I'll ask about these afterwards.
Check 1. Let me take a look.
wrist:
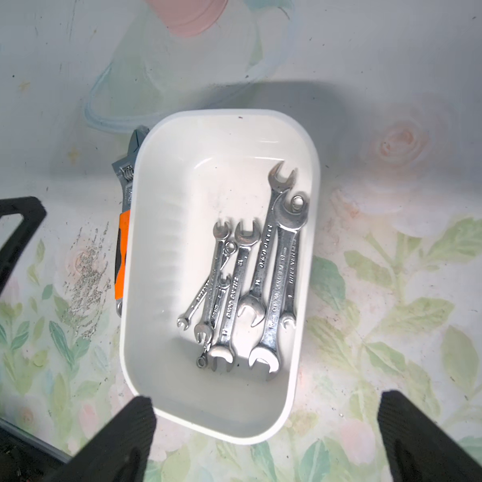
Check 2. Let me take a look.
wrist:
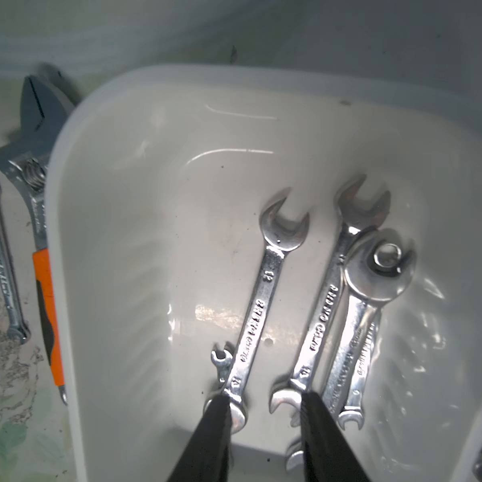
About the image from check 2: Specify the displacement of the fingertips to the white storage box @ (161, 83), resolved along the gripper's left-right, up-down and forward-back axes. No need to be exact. 3 cm left, 9 cm up and 3 cm forward
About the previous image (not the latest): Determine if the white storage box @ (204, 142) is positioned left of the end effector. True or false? true
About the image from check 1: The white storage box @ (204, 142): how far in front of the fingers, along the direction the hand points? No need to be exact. 22 cm
